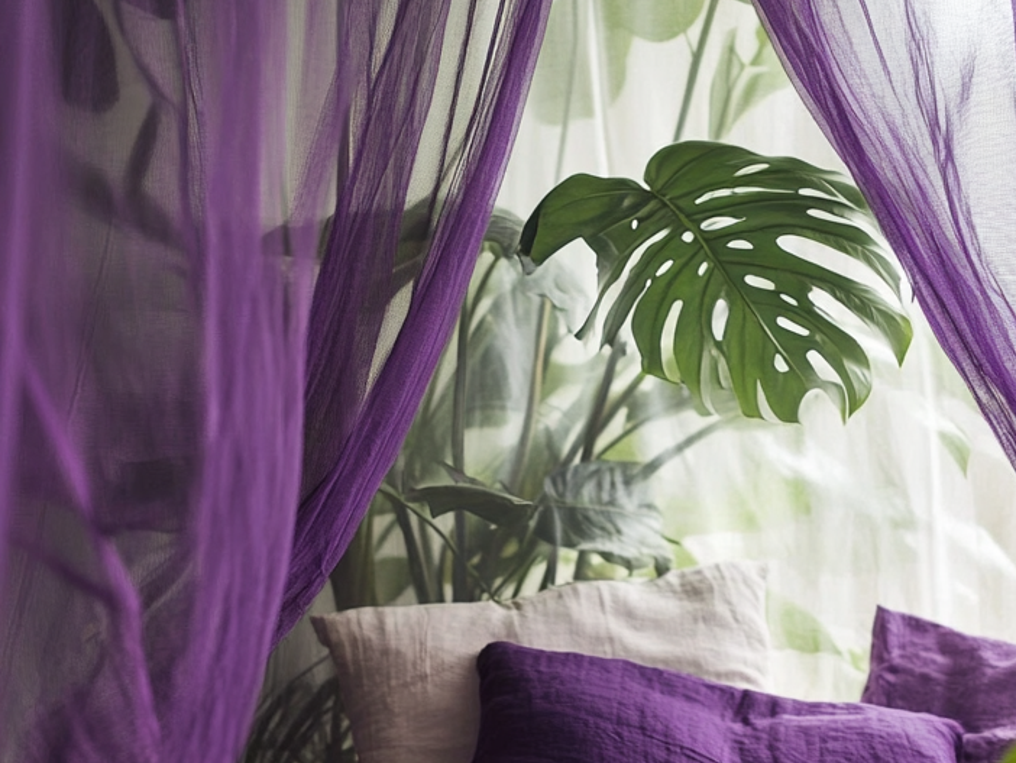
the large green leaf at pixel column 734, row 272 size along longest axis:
0.5 meters
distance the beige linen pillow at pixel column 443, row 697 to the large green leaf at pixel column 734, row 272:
0.6 meters
